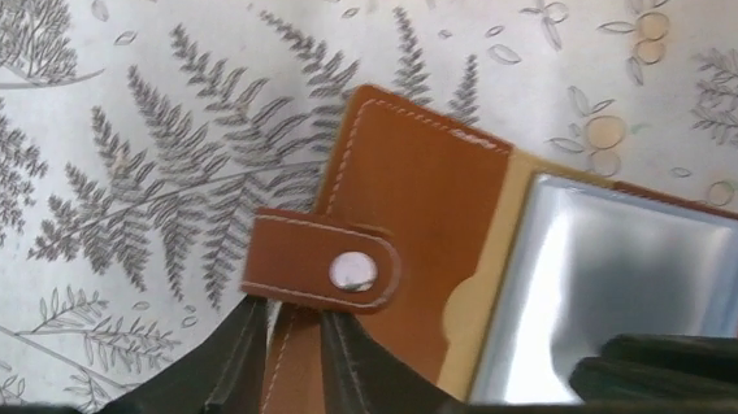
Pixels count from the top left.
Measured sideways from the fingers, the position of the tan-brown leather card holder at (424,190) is 0.037 m right.
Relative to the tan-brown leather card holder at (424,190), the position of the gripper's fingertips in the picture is lower.
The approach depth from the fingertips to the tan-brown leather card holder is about 0.032 m.
